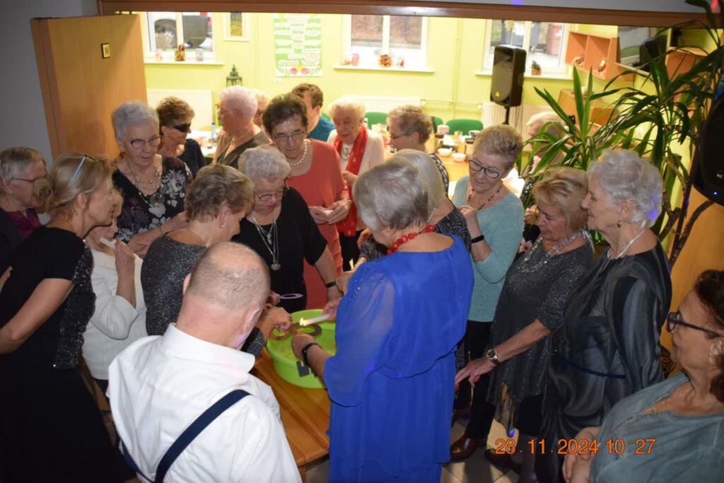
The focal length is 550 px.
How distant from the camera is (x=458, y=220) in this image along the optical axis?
248 cm

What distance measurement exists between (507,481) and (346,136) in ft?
8.62

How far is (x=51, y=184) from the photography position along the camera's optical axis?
214 cm

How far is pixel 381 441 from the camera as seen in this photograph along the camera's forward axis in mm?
1979

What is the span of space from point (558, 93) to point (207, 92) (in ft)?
17.6

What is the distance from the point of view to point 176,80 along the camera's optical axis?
8.51m

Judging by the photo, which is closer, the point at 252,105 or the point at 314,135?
the point at 252,105

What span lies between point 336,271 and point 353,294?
59.5 inches

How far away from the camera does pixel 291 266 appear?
9.09 ft

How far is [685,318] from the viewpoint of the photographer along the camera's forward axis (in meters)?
1.54

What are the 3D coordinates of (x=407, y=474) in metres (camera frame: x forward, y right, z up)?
(2.05, 0.17, -0.86)

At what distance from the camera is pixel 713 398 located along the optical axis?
4.94ft

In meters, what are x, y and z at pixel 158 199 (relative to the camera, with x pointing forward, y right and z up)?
(2.99, -1.10, 0.23)

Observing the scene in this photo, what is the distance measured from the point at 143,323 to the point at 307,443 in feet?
3.15

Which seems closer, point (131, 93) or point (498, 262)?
point (498, 262)

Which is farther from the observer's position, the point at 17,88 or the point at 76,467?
the point at 17,88

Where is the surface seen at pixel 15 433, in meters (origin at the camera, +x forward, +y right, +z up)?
(2.18, -1.36, -0.76)

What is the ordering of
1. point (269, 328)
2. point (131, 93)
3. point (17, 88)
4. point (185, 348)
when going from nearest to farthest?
1. point (185, 348)
2. point (269, 328)
3. point (17, 88)
4. point (131, 93)

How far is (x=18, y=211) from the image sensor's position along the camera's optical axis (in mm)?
2664

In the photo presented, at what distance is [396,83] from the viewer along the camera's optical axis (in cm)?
860

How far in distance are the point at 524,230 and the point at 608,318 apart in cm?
146

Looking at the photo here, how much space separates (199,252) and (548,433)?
63.5 inches

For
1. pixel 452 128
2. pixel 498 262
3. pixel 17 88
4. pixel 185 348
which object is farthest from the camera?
pixel 452 128
